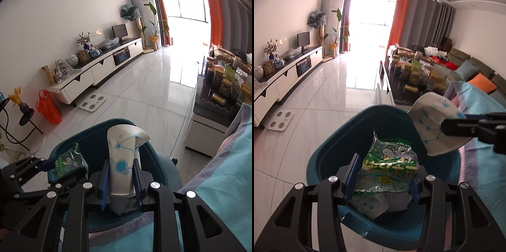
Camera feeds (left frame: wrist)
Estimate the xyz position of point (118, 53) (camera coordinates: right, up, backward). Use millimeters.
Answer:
(-114, 1170, -1643)

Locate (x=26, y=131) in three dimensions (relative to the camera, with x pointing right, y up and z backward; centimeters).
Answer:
(-128.6, -4.6, -114.1)

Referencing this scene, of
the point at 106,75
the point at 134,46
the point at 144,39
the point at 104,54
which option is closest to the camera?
the point at 104,54

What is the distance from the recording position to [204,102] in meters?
0.593

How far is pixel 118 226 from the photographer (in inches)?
4.02

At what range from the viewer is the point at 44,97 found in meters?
1.128

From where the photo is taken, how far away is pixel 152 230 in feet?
0.260

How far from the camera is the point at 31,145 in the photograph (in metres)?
1.124

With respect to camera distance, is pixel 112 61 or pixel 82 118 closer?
pixel 82 118

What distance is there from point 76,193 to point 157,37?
3.246 metres

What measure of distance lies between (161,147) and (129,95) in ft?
2.403

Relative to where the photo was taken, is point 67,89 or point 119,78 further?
point 119,78

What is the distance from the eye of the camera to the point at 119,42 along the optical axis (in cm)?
185.0

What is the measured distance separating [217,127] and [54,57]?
178.9 cm

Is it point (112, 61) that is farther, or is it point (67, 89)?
point (112, 61)

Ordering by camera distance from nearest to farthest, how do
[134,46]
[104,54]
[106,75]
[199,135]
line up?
[199,135], [104,54], [106,75], [134,46]

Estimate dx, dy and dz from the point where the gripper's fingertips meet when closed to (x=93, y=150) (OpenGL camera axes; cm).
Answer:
(-7.8, -1.6, -16.9)

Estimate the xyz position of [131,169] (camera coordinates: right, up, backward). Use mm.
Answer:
(5, -38, -99)

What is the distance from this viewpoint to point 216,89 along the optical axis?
636 mm

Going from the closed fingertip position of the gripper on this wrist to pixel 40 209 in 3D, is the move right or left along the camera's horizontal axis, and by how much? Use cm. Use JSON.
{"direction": "left", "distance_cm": 4.5}

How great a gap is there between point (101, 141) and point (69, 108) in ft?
4.396

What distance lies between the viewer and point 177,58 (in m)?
2.003

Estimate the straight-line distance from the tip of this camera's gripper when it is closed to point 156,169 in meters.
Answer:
0.076

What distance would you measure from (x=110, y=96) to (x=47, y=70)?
33.43 inches

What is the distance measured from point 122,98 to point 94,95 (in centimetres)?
39.8

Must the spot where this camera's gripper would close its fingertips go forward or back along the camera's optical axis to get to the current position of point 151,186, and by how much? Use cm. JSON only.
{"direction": "back", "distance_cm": 5.4}

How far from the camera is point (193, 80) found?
1.463 meters
